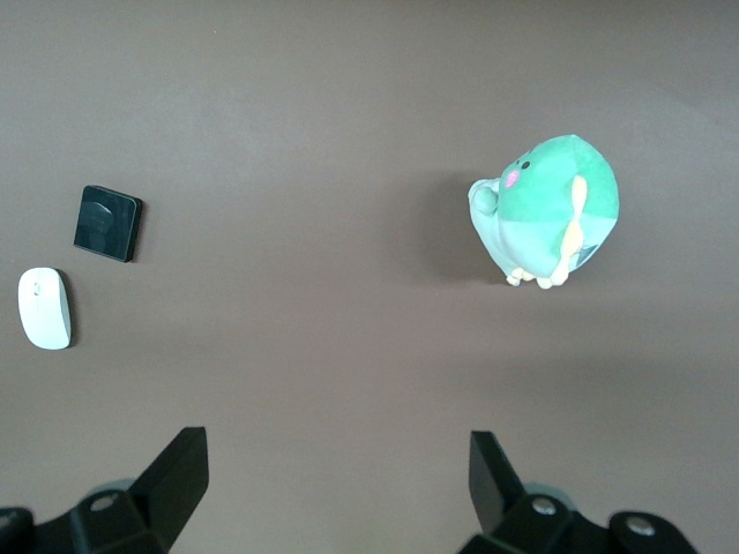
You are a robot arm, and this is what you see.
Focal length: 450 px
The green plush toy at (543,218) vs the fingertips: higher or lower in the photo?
higher

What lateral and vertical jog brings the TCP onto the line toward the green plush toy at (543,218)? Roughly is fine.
right by 16 cm; up by 9 cm

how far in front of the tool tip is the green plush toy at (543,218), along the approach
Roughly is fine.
roughly 23 cm

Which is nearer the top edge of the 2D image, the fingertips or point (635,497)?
the fingertips

